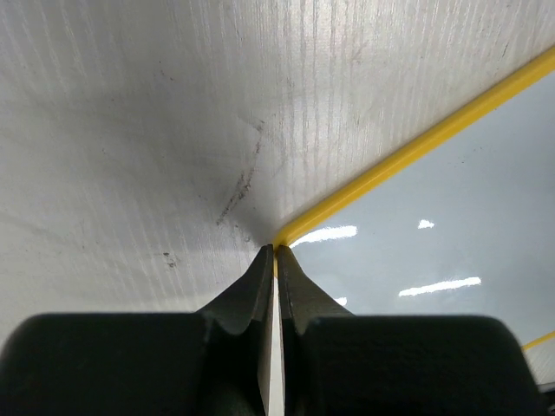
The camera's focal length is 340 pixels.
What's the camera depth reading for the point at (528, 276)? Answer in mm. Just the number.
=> 194
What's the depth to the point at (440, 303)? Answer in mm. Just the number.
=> 195
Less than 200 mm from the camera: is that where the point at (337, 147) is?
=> Yes.
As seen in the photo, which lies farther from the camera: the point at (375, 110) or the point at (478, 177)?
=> point at (478, 177)
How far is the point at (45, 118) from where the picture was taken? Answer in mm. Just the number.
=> 108
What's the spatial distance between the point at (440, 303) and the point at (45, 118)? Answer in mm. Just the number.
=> 206
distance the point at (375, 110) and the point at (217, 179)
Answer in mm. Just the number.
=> 64
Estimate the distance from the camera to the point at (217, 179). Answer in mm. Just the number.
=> 130
